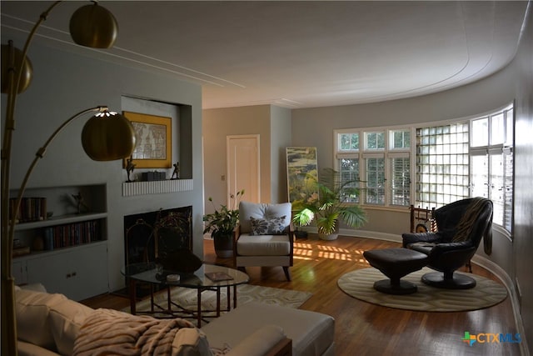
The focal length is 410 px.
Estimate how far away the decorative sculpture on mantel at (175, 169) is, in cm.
564.8
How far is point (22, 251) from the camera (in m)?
3.706
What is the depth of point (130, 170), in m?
4.891
